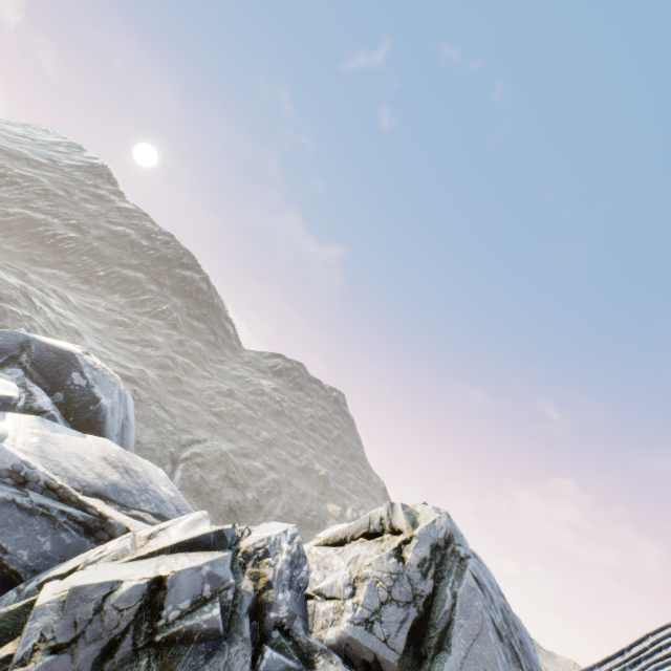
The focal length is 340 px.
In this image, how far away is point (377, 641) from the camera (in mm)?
5531

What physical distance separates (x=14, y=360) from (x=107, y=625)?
53.2 feet

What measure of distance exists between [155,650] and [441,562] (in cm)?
519

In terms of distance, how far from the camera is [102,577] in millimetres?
5859

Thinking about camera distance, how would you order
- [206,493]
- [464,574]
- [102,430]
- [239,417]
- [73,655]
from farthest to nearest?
[239,417] > [206,493] > [102,430] > [464,574] > [73,655]

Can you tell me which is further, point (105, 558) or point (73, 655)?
point (105, 558)

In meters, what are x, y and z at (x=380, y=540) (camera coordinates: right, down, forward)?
(1.03, 4.73, 7.74)

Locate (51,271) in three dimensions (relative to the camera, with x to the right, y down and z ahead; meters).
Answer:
(-52.28, -11.89, 61.84)

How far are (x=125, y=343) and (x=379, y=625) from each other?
58395 millimetres

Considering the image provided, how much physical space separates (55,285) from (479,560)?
7313 centimetres

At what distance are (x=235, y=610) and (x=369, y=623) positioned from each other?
92.8 inches

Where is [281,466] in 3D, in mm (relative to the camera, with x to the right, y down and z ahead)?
(-8816, 21313, 54781)

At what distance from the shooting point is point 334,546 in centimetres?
870

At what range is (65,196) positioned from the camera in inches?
3029

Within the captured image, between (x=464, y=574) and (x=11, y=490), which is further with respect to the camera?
(x=11, y=490)

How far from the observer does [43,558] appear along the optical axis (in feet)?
24.3

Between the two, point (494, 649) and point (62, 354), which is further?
point (62, 354)

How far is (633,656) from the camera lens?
723 cm

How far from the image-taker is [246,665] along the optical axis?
529 centimetres

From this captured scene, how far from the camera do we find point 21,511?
7359 millimetres

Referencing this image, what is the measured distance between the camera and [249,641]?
18.2 ft

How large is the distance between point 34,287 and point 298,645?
55.3 m

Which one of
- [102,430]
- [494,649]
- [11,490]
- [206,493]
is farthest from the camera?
[206,493]
